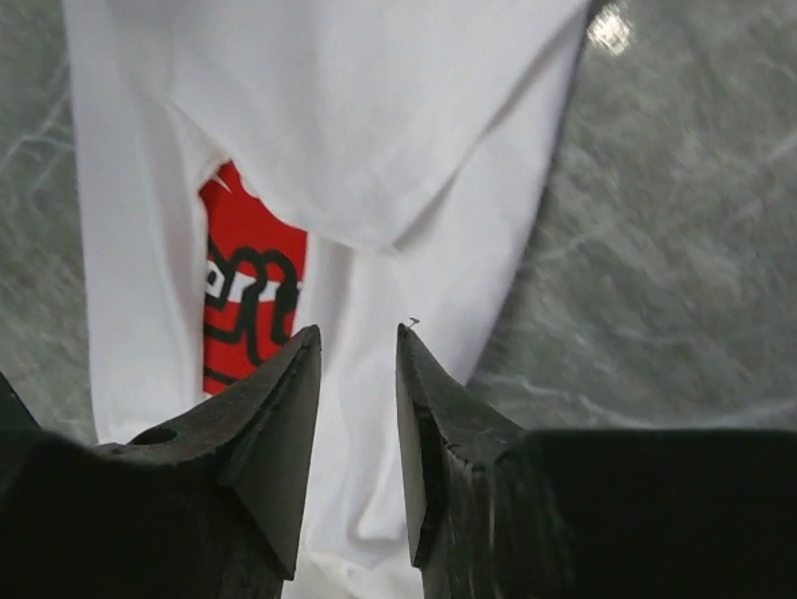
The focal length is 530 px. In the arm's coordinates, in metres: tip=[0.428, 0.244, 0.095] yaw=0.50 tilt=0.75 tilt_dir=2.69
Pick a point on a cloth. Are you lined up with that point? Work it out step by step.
Cloth: pixel (381, 93)
Spot straight below the gripper: (451, 276)
Gap right in the image ≈ -0.031 m
Gap up in the image ≈ 0.068 m
Image right, in the arm's axes = (cos(yaw), sin(yaw)) = (cos(0.50), sin(0.50)) = (0.878, 0.479)
Image up, in the arm's axes = (-sin(yaw), cos(yaw)) = (-0.479, 0.878)
Move = gap right × image right + gap up × image up = -0.031 × (0.878, 0.479) + 0.068 × (-0.479, 0.878) = (-0.060, 0.045) m
Target = tip + move = (0.428, 0.244) + (-0.060, 0.045) = (0.368, 0.289) m
Distance to move = √((-0.060)² + 0.045²) = 0.075 m
Lined up (within 0.02 m)? 0.075 ≥ 0.02, so no
